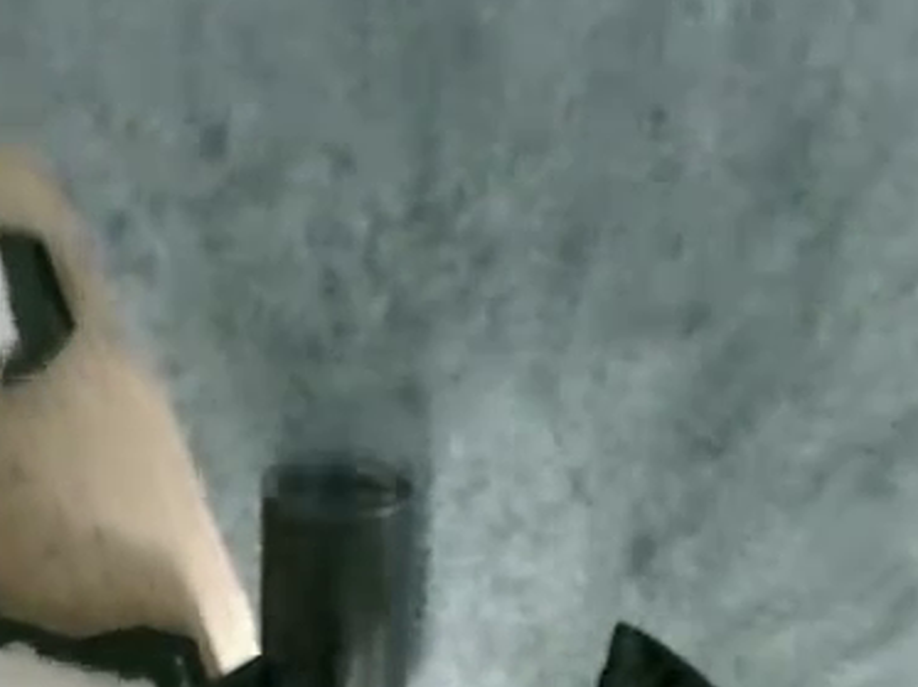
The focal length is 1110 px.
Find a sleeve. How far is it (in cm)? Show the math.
Pixel: (340, 602)
Endpoints: (262, 630), (417, 630)
Size in pixels = 417 - 262 = 155 px
Actual size ≈ 1.9 cm
Depth = focal length × actual size / size in pixels = 1110 × 1.9 / 155 = 13.6 cm
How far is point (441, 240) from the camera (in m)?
0.128
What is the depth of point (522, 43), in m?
0.123
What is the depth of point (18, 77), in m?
0.126
